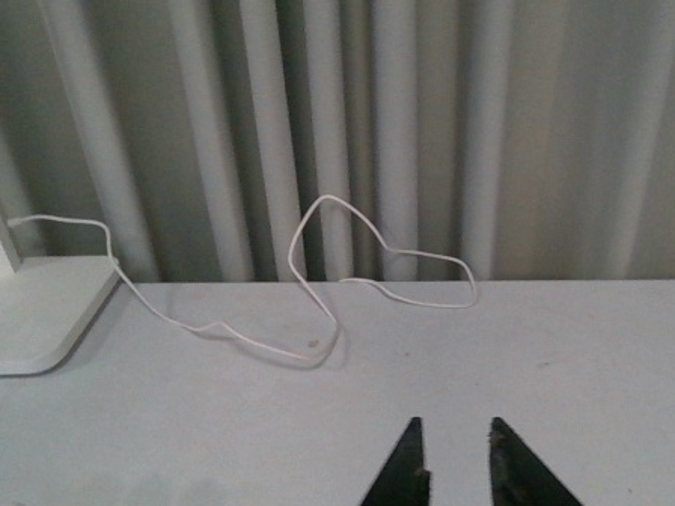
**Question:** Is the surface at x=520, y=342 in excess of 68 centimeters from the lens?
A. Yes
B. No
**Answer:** B

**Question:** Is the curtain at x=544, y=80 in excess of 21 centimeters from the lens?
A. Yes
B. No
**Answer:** A

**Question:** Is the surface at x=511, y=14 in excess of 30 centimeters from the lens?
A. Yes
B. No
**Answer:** A

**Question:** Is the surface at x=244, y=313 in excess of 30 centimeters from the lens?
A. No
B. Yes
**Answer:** B

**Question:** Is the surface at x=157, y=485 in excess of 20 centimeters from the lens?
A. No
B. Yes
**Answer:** B

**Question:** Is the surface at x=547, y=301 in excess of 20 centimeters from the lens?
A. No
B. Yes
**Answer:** B

